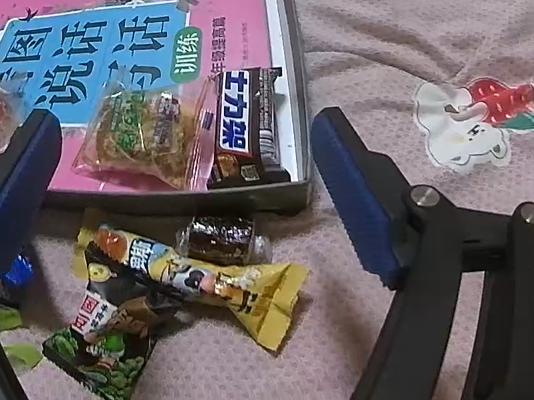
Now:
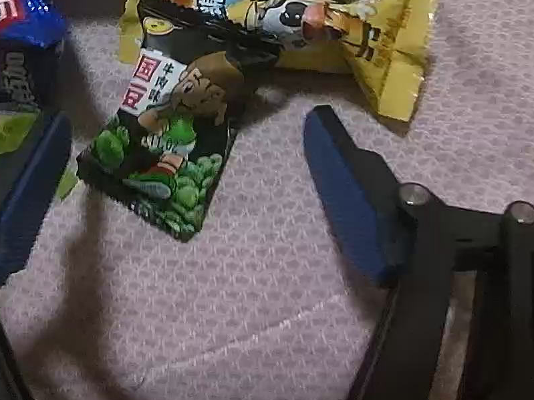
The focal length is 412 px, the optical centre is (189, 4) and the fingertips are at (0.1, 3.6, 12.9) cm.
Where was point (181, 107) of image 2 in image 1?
[114, 330]
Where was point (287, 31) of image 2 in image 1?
[189, 290]
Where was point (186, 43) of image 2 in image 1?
[118, 288]
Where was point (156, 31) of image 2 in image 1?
[97, 278]
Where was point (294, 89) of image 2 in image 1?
[200, 314]
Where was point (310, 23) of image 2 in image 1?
[204, 289]
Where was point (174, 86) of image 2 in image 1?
[108, 320]
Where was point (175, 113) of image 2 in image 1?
[110, 333]
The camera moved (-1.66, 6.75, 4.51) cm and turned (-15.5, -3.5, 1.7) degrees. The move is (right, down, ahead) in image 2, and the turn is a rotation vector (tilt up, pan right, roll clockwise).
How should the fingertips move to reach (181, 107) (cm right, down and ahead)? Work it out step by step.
In image 1: (114, 330)
Lens distortion: too large to triangulate
Estimated depth ≈ 11.9 cm
Right of the camera = (x - centre x) × depth / focal length = (181 - 189) × 11.9 / 412 = -0.2 cm
Down from the camera = (y - centre y) × depth / focal length = (107 - 4) × 11.9 / 412 = 3.0 cm
Offset = (right, down, depth) - fingertips = (-0.2, 3.0, 11.9) - (0.1, 3.6, 12.9) = (-0.3, -0.6, -1.0) cm
Between the fingers? yes
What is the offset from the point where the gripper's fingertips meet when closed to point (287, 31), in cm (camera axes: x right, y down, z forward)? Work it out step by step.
In image 1: (189, 290)
Lens distortion: too large to triangulate
Estimated depth ≈ 11.9 cm
Right of the camera = (x - centre x) × depth / focal length = (287 - 189) × 11.9 / 412 = 2.8 cm
Down from the camera = (y - centre y) × depth / focal length = (31 - 4) × 11.9 / 412 = 0.8 cm
Offset = (right, down, depth) - fingertips = (2.8, 0.8, 11.9) - (0.1, 3.6, 12.9) = (2.7, -2.8, -1.0) cm
Between the fingers? no
